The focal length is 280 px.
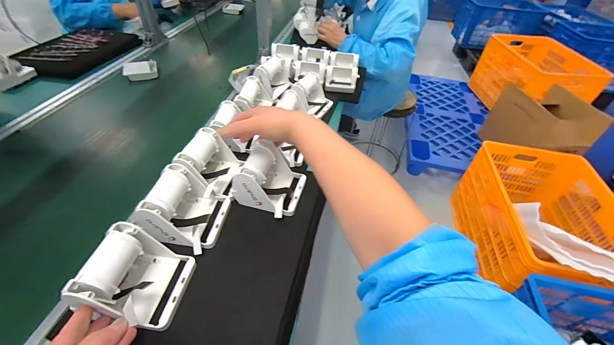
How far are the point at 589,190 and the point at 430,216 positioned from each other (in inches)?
30.04

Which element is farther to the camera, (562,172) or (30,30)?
(30,30)

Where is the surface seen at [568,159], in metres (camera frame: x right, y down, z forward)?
(1.270, -0.062, 1.369)

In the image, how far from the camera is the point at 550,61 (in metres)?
2.17

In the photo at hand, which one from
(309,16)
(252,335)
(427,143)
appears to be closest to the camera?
(252,335)

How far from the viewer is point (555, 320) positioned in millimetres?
1054

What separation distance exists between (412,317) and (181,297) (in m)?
0.28

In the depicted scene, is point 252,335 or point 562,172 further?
point 562,172

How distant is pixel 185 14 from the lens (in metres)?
1.42

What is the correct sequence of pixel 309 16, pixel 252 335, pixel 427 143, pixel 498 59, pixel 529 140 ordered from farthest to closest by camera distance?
pixel 498 59 > pixel 427 143 > pixel 529 140 > pixel 309 16 > pixel 252 335

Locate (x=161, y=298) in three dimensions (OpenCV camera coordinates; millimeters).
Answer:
(-181, 156, 350)

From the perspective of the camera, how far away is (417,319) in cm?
20.3

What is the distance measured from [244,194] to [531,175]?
5.335ft

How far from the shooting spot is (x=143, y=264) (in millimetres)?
373

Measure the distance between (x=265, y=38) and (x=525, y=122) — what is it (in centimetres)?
144.5

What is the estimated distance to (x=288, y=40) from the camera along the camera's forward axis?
1171 millimetres

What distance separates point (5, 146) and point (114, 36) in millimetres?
551

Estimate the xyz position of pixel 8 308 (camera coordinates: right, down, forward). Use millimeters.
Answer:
(-609, 279, 576)

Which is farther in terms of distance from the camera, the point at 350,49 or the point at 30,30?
the point at 30,30

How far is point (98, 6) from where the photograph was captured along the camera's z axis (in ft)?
3.67

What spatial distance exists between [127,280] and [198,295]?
0.09 m

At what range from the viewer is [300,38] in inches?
45.70

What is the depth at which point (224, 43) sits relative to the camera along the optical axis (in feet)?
4.98
